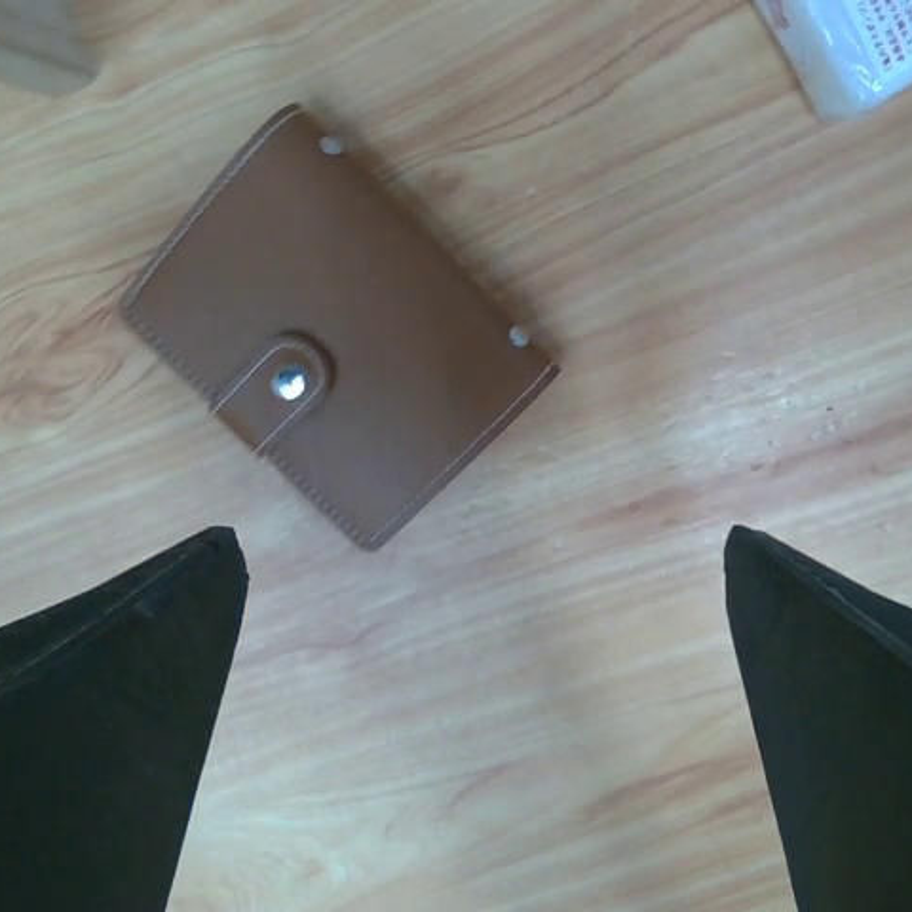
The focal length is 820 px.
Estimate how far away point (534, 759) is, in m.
0.27
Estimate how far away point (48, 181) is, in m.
0.24
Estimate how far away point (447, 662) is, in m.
0.27
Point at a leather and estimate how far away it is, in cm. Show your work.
Pixel: (299, 276)
Edge pixels: (200, 200), (464, 464)
Apparent size = sqrt((464 - 200)**2 + (464 - 200)**2) = 373 px
True size ~ 10.4 cm
Distance = focal length * true size / apparent size = 820 * 10.4 / 373 = 22.9 cm
